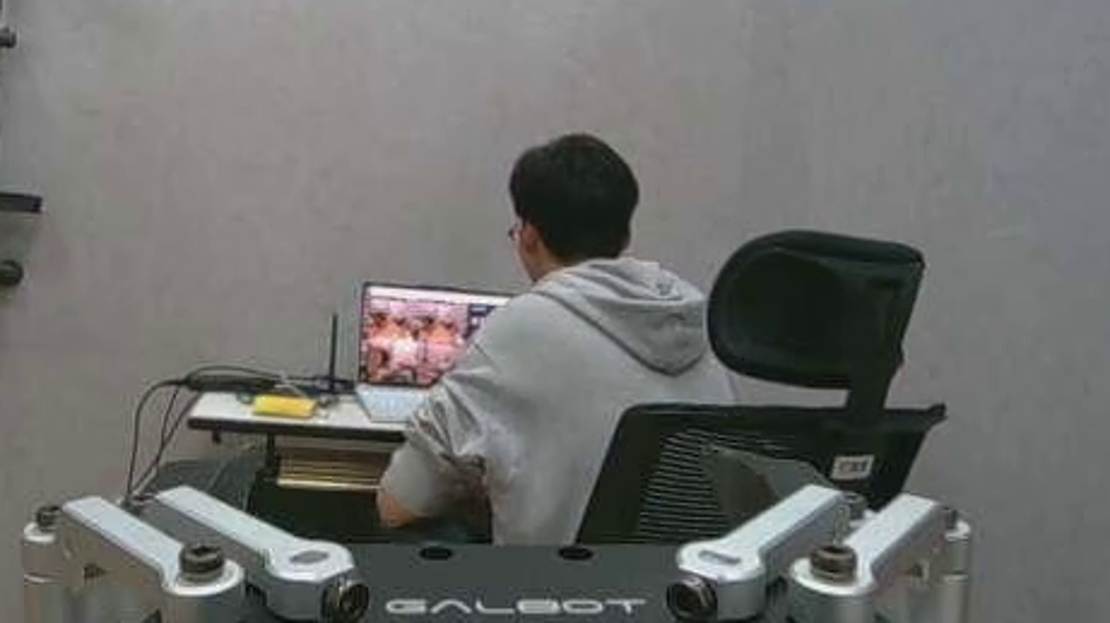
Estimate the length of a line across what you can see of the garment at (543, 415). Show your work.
Physical size ~ 48.1 cm
Edges: (430, 516), (692, 286)
Size in pixels = sqrt((692 - 430)**2 + (516 - 286)**2) = 349 px
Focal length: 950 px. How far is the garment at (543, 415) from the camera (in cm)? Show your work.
Depth = focal length * physical size / size in pixels = 950 * 48.1 / 349 = 130.9 cm
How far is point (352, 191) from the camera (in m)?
2.226
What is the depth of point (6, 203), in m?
2.010
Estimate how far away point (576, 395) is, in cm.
119.6
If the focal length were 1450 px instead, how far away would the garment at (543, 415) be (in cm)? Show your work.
Depth = focal length * physical size / size in pixels = 1450 * 48.1 / 349 = 199.8 cm
